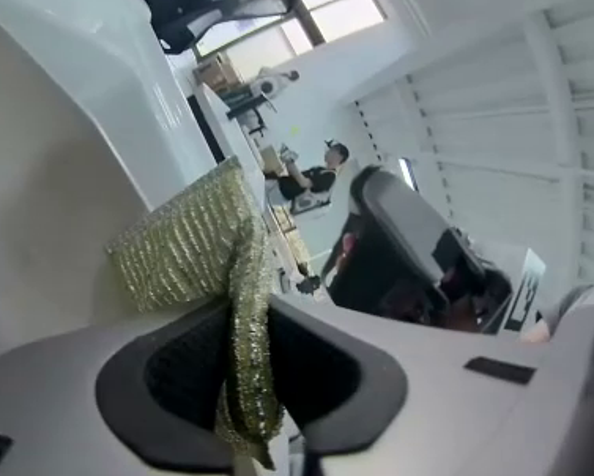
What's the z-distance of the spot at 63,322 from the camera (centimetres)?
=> 9.2
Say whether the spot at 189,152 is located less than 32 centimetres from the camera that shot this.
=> Yes.
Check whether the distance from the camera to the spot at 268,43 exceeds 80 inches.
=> Yes.
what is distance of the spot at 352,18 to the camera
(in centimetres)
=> 380.6
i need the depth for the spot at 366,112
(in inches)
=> 172.6
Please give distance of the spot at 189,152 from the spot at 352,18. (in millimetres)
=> 5937
